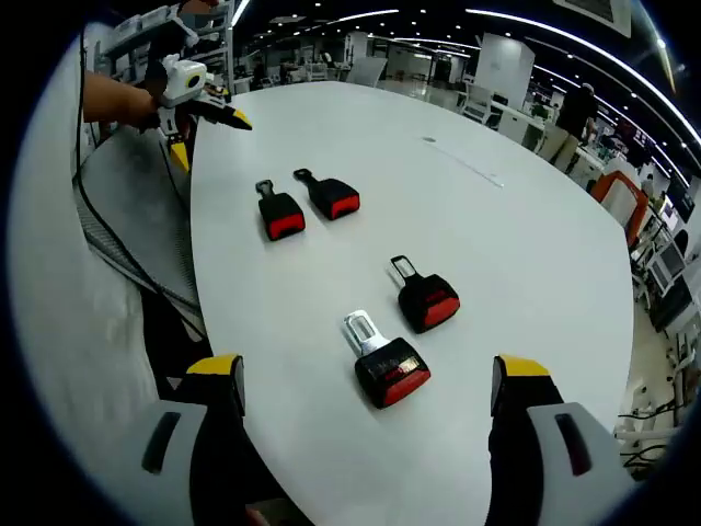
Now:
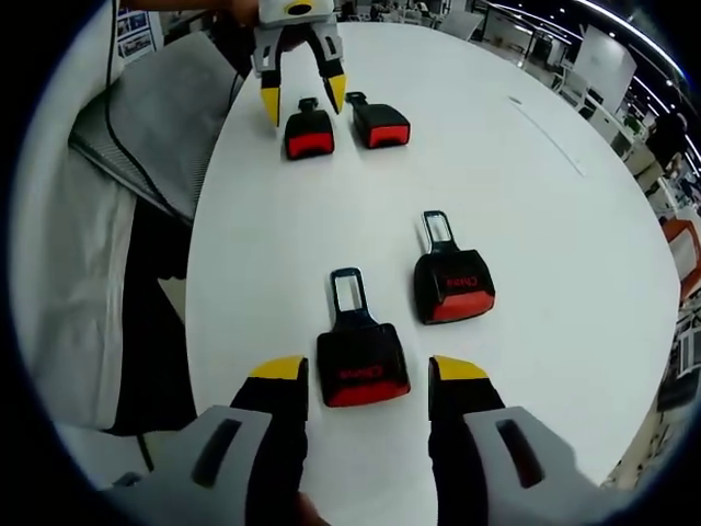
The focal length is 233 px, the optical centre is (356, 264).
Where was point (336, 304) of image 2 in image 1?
[356, 337]
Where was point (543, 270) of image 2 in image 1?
[487, 269]
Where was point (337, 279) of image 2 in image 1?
[350, 321]
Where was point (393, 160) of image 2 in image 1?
[353, 224]
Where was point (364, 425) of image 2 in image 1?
[408, 416]
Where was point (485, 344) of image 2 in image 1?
[465, 333]
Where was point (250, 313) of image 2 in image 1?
[289, 368]
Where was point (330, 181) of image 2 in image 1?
[311, 253]
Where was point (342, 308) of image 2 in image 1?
[360, 339]
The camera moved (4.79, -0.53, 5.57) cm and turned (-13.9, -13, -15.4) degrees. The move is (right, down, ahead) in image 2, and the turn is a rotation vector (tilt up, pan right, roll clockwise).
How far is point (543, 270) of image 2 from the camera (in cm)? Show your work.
In image 1: (487, 269)
Lens distortion: too large to triangulate
Depth: about 18.3 cm
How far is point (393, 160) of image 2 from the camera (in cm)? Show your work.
In image 1: (353, 224)
Lens distortion: too large to triangulate
Depth: about 23.8 cm
